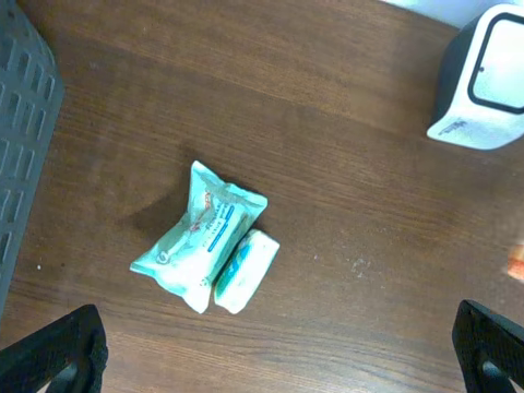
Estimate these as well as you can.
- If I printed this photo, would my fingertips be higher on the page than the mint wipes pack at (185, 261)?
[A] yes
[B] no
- B
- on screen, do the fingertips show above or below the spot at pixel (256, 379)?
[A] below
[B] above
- B
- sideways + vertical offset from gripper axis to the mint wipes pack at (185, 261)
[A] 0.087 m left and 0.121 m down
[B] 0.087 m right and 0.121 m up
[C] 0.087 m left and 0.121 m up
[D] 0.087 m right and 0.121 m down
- A
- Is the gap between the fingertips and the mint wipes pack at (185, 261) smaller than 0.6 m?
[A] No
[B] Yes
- B
